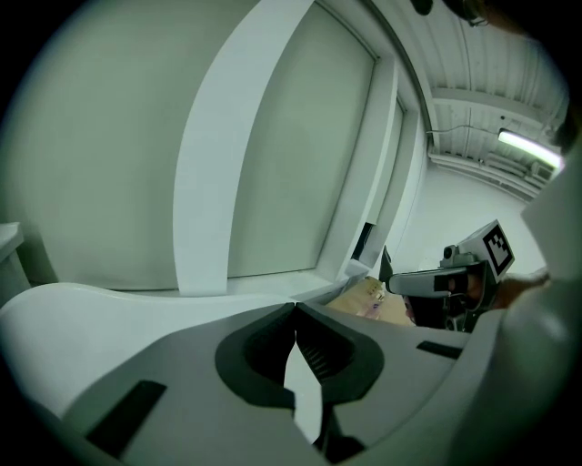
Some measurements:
### Need depth of the surface at (209, 227) from the camera. Measure in cm. Just the number.
44.3

### For the surface at (369, 227) and the surface at (400, 250), which is farther from the camera?
surface at (400, 250)

### Quick one: the surface at (379, 191) or the surface at (297, 153), which is farther out from the camera?
surface at (379, 191)

### The surface at (247, 136) further away than the surface at (325, 299)? Answer yes or no.
No.

### Could you work out the distance between the surface at (400, 250) and the surface at (325, 299), in cm? Just the number.
217.5

### Distance of the surface at (209, 227) relative to the surface at (247, 136), in cm? Just the number.
33.6

### what's the real distance the surface at (297, 153) to the surface at (369, 227)
Measure in cm. Just the number.
136.4

